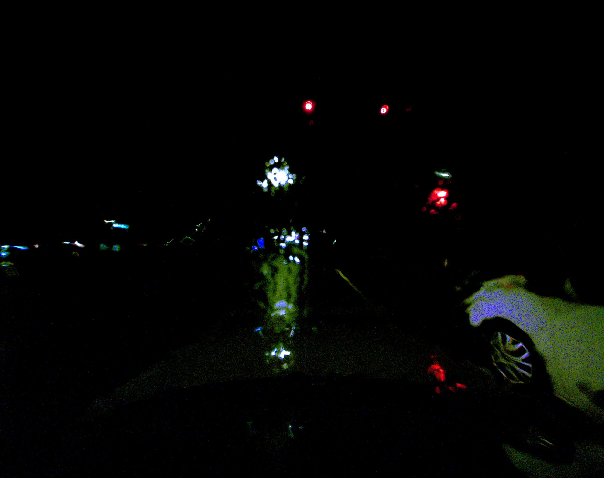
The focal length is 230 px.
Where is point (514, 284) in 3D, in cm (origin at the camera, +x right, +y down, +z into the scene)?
(208, 46, 226)

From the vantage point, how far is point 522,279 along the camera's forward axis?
218 cm

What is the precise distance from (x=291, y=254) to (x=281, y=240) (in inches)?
79.9

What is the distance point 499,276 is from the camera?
2402 millimetres

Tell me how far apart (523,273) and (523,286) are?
132mm

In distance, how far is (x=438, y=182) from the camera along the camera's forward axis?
9.22 meters

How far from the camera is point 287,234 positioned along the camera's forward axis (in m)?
28.6

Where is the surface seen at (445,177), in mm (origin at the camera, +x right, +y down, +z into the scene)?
(5327, -2276, 8654)

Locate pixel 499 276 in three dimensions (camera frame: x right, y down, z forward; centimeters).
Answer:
(210, 42, 245)

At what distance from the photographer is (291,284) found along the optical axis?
24.9 ft

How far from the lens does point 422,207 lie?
18.8 m

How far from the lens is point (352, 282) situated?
7778mm

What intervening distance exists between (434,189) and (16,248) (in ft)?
172

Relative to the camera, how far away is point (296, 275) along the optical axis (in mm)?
9250

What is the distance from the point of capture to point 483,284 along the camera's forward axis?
97.1 inches
